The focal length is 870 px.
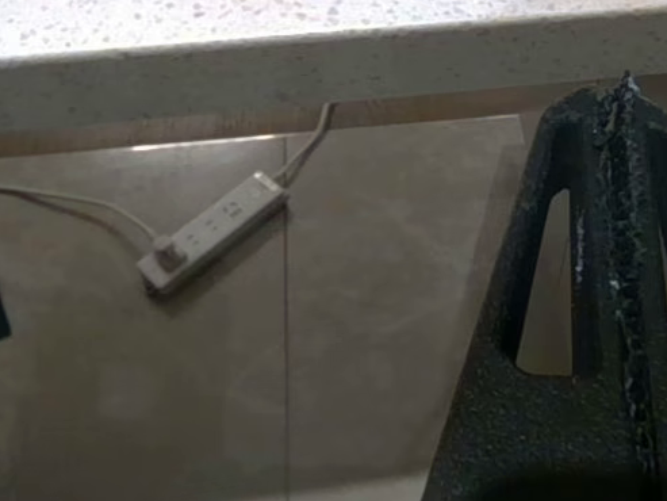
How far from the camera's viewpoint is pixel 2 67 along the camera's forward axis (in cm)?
30.8

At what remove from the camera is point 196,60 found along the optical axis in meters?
0.31

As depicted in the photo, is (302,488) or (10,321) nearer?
(302,488)

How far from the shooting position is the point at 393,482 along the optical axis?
1.06 m

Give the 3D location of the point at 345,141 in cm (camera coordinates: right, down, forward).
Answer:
(2.1, -16.6, 133.0)

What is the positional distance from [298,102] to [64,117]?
0.261 ft

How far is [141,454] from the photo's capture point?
44.40 inches

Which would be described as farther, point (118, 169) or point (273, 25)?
point (118, 169)

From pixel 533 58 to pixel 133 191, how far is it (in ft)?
3.55

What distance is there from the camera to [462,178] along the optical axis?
1.27 m

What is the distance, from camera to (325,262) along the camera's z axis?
4.029 feet

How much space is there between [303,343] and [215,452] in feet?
0.54

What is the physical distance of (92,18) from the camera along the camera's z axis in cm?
31.2

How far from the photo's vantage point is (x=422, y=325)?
3.801 feet

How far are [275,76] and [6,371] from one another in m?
0.99

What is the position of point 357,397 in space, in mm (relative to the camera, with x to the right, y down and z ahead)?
(35, 179, 1124)

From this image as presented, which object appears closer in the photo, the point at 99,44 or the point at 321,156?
the point at 99,44

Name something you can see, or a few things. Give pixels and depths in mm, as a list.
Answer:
- power strip [211, 229]: 1250 mm
